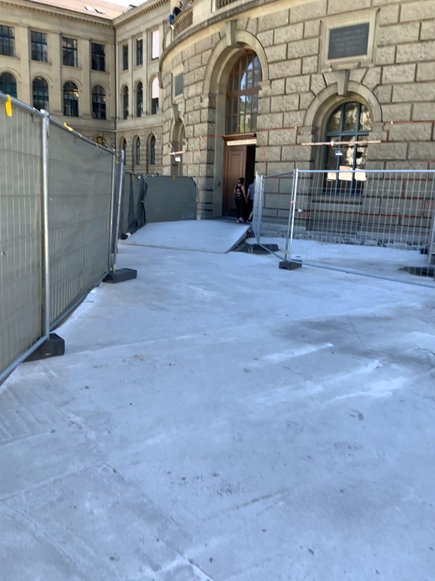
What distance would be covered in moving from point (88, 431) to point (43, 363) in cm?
124

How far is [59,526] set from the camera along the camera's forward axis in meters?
2.05

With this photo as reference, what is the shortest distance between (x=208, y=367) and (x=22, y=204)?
1924mm

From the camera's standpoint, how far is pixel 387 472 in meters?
2.61

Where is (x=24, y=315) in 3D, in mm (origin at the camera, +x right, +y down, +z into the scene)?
(-1498, 206, 3750)

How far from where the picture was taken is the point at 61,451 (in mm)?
2637

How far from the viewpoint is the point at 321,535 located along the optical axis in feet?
6.86

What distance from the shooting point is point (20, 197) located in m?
3.45

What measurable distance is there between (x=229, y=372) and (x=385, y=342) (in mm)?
1890

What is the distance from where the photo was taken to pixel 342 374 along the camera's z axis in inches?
160

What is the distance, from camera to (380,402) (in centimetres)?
356

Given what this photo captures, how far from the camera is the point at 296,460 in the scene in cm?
268

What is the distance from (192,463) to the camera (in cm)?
260

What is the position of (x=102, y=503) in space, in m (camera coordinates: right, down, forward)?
(-0.53, 0.98, 2.22)

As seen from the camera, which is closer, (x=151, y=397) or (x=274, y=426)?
(x=274, y=426)

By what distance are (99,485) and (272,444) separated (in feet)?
3.34

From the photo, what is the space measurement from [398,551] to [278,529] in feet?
1.64

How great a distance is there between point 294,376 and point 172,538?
213 cm

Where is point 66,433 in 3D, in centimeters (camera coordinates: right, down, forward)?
(-89, 84, 283)
